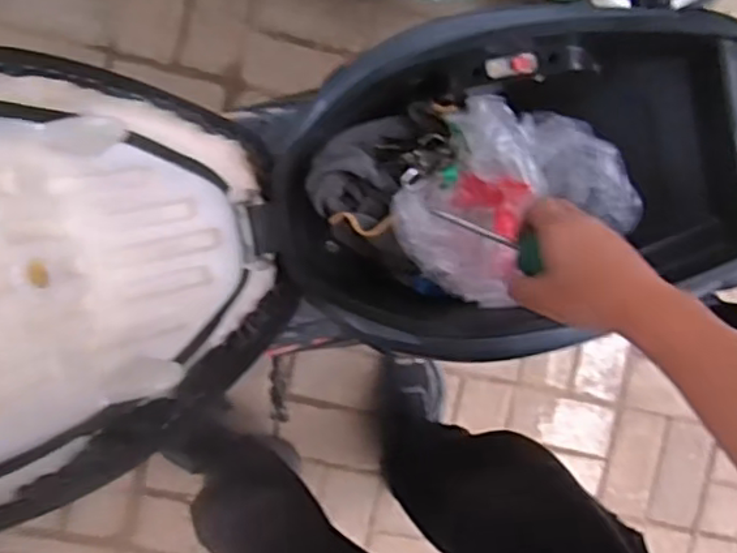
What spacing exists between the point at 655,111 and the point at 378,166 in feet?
0.852

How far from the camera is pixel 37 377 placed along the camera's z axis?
19.35 inches

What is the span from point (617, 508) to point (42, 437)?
1.092m

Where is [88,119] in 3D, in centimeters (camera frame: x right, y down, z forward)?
(-20.6, -11.7, 55.6)

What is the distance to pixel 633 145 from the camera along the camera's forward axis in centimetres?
64.3

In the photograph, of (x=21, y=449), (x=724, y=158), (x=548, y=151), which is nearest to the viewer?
(x=21, y=449)

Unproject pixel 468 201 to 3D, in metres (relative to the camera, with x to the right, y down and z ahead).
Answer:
(0.096, -0.071, 0.685)

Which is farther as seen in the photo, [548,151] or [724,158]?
[548,151]

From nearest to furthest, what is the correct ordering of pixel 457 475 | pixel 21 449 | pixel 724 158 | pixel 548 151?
pixel 21 449
pixel 724 158
pixel 548 151
pixel 457 475

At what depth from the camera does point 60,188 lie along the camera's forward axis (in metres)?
0.559

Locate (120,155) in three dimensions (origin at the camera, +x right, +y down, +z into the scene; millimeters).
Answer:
(-195, -97, 596)

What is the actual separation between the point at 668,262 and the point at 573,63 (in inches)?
7.59

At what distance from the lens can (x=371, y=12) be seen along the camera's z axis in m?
1.240

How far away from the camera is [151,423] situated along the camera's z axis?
56.1cm

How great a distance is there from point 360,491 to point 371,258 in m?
0.689

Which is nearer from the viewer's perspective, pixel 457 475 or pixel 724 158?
pixel 724 158

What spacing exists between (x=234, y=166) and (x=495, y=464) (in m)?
0.468

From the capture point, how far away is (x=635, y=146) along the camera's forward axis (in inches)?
25.25

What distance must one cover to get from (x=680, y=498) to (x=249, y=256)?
0.991m

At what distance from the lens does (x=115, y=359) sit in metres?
0.583

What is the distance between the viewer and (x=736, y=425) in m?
0.419

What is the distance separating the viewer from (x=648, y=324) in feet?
1.489
